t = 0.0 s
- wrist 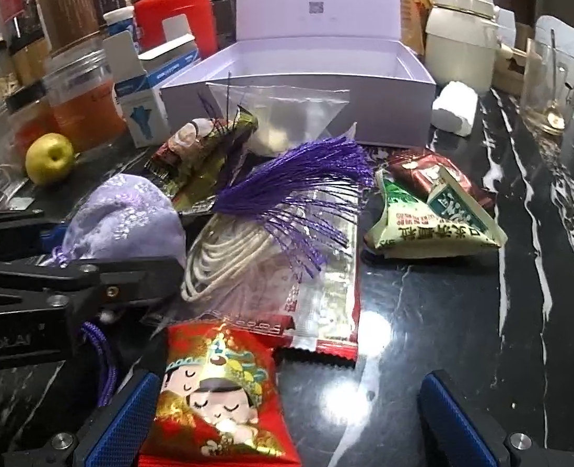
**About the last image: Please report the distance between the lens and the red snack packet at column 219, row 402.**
8.0cm.

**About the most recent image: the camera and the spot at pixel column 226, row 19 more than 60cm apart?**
No.

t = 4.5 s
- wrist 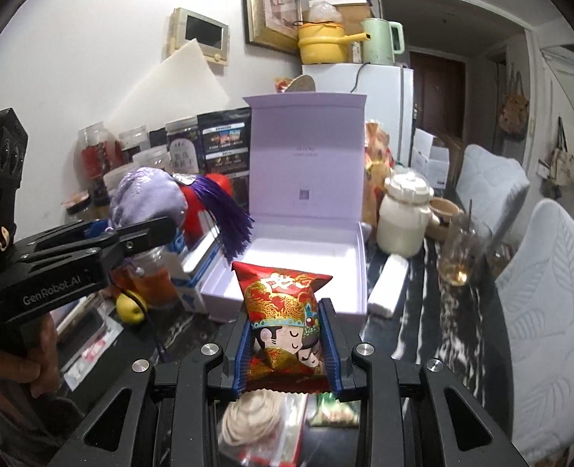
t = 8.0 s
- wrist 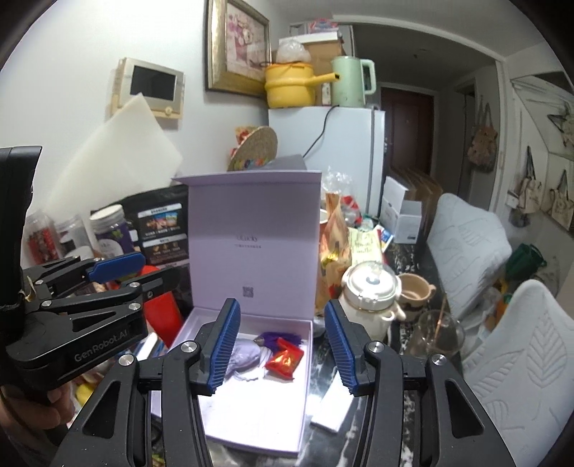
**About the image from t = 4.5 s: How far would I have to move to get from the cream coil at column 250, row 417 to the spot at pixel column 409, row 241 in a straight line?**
37.2cm.

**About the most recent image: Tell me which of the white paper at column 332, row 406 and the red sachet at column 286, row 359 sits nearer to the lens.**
The white paper.

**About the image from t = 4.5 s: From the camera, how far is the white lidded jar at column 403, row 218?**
36.9cm.

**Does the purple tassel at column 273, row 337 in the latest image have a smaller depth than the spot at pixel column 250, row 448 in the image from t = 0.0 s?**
No.

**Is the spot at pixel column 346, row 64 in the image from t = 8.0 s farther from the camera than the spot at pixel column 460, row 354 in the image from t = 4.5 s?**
Yes.

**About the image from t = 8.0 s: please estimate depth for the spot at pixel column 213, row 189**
34.4cm.

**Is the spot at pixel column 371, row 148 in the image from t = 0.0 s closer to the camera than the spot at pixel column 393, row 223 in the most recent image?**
Yes.

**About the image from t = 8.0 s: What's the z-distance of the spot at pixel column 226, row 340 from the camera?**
9.1cm.

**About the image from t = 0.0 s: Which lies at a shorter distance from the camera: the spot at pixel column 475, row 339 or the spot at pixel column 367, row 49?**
The spot at pixel column 475, row 339.

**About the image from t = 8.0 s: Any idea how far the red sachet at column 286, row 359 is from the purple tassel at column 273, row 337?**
6.6cm.

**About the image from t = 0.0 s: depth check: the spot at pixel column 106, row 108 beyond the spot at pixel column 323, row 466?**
Yes.

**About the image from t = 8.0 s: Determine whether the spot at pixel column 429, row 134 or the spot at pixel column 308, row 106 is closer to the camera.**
The spot at pixel column 308, row 106.

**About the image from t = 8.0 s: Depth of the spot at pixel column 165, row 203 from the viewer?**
34.8cm.

